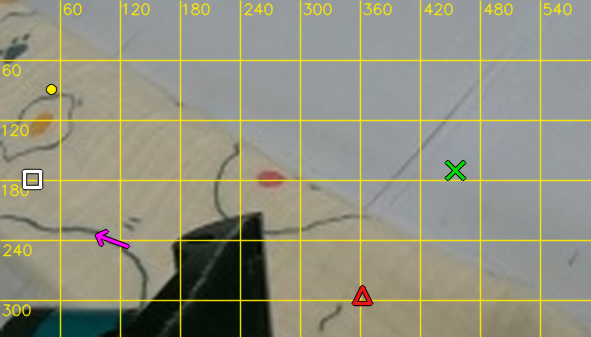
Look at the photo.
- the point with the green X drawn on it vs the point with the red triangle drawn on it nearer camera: the point with the red triangle drawn on it
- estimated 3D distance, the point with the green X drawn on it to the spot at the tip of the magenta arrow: 10.3 centimeters
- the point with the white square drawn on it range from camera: 22.5 centimeters
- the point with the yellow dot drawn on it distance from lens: 25.5 centimeters
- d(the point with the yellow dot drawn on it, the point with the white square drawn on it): 4.3 centimeters
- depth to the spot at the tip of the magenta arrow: 19.8 centimeters
